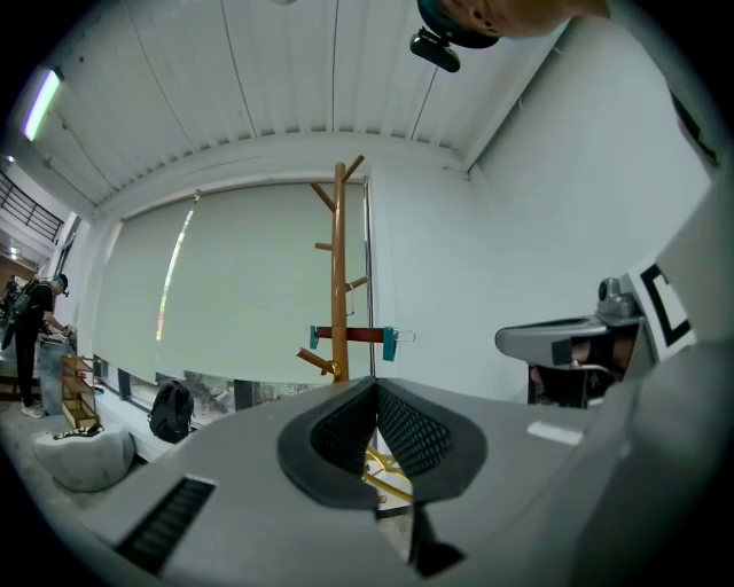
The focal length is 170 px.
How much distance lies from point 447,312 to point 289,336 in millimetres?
1019

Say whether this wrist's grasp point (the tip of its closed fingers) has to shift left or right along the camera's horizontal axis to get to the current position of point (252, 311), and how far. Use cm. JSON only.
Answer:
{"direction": "left", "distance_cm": 80.9}

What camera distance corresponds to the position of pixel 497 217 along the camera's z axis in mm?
1171

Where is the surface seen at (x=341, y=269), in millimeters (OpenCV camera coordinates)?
(-61, -49, 375)

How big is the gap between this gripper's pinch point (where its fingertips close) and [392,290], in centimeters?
89.8

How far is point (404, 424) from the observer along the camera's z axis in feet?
0.24

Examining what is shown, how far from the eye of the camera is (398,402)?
8.0cm

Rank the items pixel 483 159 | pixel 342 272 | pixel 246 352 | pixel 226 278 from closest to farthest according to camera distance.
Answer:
pixel 342 272, pixel 246 352, pixel 226 278, pixel 483 159

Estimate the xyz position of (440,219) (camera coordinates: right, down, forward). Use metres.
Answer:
(0.540, -0.549, 1.194)

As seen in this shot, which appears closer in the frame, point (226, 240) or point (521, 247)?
point (521, 247)

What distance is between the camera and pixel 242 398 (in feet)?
3.13

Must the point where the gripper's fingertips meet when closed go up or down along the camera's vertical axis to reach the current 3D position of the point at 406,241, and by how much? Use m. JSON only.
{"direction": "up", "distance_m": 0.389}

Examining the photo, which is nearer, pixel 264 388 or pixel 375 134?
pixel 264 388

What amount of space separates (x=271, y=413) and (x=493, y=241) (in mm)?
1646

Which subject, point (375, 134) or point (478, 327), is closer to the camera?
point (478, 327)

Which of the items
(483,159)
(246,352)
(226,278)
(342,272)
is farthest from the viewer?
(483,159)

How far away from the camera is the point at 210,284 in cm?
106.3

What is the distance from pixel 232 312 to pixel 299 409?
1353mm

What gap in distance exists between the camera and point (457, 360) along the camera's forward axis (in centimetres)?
94.2

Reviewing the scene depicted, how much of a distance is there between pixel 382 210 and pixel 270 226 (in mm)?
902

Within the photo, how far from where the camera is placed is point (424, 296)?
1017 mm

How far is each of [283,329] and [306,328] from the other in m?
0.16

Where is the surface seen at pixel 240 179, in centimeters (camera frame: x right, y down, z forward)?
(-122.9, -108.0, 125.2)

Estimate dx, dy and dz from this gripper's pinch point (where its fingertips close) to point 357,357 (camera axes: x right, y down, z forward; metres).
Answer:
(-0.084, 0.364, 0.960)

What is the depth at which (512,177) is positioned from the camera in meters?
0.98

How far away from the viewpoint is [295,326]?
1.08 meters

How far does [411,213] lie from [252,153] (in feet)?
4.94
